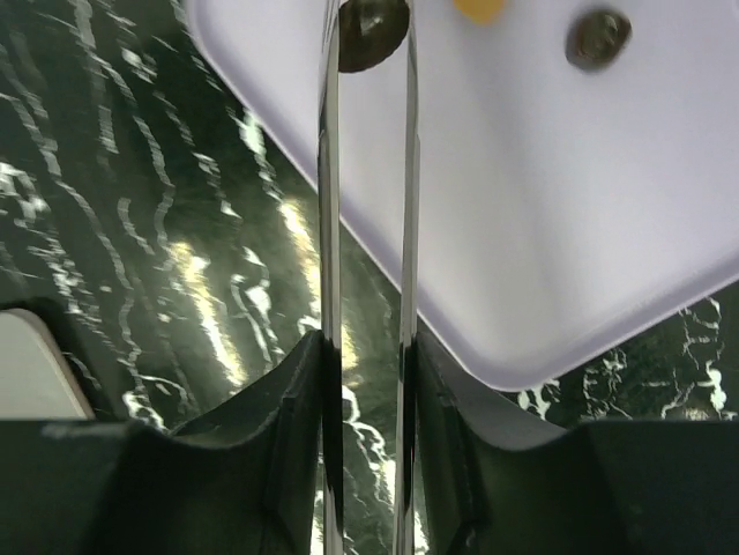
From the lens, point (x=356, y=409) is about 13.0 inches away.
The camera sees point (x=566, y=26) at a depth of 8.7 inches.
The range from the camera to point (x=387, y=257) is 10.9 inches.
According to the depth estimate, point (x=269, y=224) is 11.5 inches from the camera.
